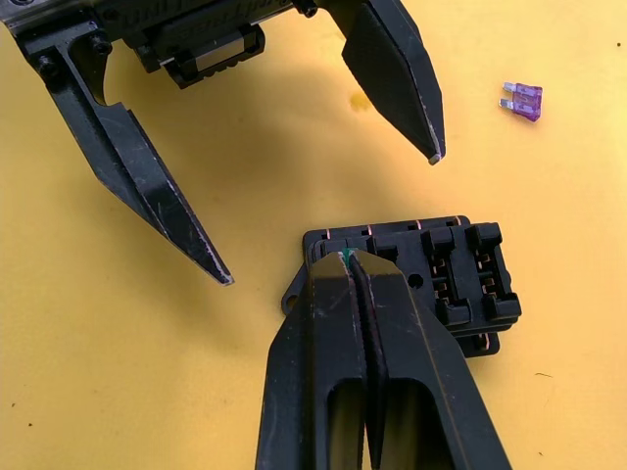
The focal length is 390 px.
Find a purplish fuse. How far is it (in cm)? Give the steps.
Location: (521, 101)
Endpoints: (501, 98), (541, 105)
Apparent size = √((541 - 501)² + (105 - 98)²) = 41 px
Physical size ≈ 1.8 cm
Distance = focal length · physical size / apparent size = 390 · 1.8 / 41 = 17.1 cm
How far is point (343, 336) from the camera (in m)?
0.063
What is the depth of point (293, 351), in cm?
6.3
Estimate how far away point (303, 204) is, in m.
0.143
